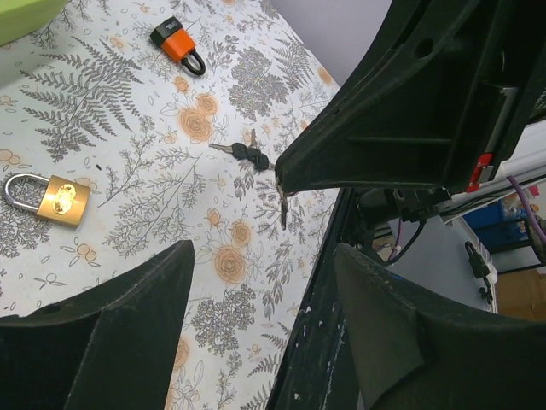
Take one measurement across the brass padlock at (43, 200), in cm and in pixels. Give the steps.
Real span ≈ 3.3 cm
Edge pixels: (39, 216), (50, 177)
Apparent span = √((50 − 39)² + (216 − 177)²) = 41 px
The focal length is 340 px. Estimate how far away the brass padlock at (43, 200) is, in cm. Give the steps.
Distance from the camera = focal length × real span / apparent span = 340 × 3.3 / 41 = 27.4 cm
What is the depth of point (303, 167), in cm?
15.3
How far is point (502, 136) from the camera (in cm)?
14.6
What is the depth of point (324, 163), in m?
0.155
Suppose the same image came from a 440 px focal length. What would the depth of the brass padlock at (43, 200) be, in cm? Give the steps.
Distance from the camera = focal length × real span / apparent span = 440 × 3.3 / 41 = 35.4 cm
